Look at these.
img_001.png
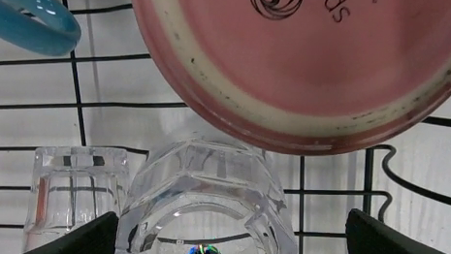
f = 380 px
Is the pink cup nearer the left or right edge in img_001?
Right

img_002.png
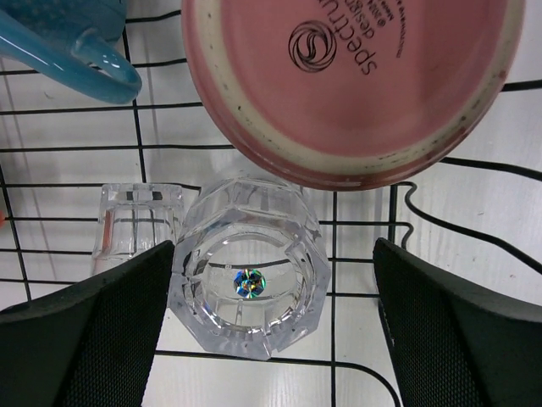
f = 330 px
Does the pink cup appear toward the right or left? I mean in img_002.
Right

